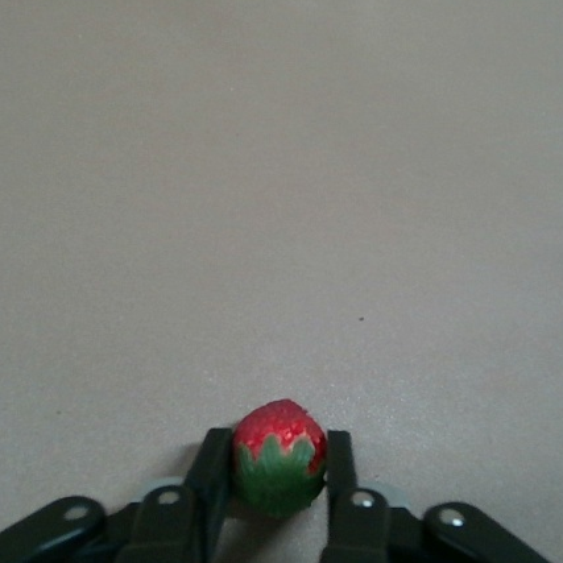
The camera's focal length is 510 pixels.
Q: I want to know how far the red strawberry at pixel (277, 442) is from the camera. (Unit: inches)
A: 5.7
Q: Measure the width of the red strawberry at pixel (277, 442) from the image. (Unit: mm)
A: 26
